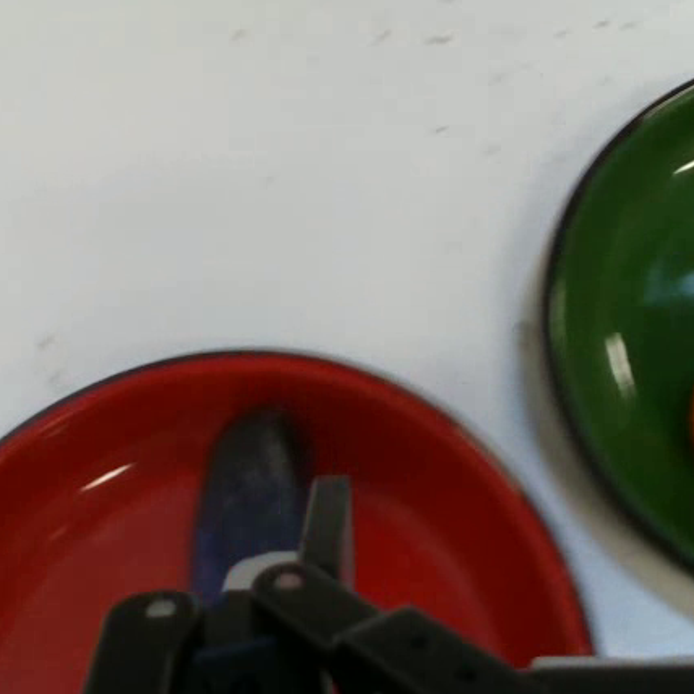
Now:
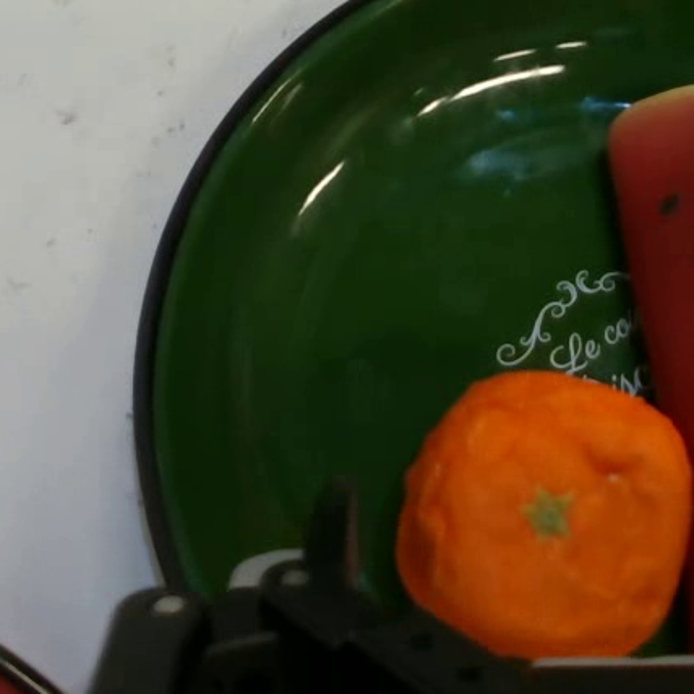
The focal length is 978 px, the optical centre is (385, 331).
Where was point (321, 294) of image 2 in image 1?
[652, 260]
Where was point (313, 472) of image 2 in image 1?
[641, 365]
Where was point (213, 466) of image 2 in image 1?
[582, 346]
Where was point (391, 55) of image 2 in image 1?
out of view
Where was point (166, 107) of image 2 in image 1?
[556, 146]
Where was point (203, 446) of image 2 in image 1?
[577, 334]
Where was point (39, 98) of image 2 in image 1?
[478, 137]
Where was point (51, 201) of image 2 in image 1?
[481, 196]
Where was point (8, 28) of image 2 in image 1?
[461, 96]
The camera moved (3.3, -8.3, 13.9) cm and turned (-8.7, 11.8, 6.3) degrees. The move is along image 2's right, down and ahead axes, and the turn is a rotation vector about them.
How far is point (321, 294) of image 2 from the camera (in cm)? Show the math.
In image 1: (652, 260)
Lens distortion: small
Corrected for the turn = (652, 260) rotated by (8.7, -11.8, -6.3) degrees = (431, 95)
Shift in y = 95 − 294 = -199 px
Pixels from centre = 95 − 331 = -236 px
Depth = (focal length × move down − pixels from centre × move ahead) ÷ shift = (978 × (-8.3) − (-236) × 13.9) ÷ (-199) = (-8117.4 − (-3280.4)) ÷ (-199) = -4837 ÷ (-199) = 24.3 cm
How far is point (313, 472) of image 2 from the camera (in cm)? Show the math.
In image 1: (641, 365)
Lens distortion: small
Corrected for the turn = (641, 365) rotated by (8.7, -11.8, -6.3) degrees = (429, 200)
Shift in y = 200 − 472 = -272 px
Pixels from centre = 200 − 331 = -131 px
Depth = (focal length × move down − pixels from centre × move ahead) ÷ shift = (978 × (-8.3) − (-131) × 13.9) ÷ (-272) = (-8117.4 − (-1820.9)) ÷ (-272) = -6296.5 ÷ (-272) = 23.1 cm
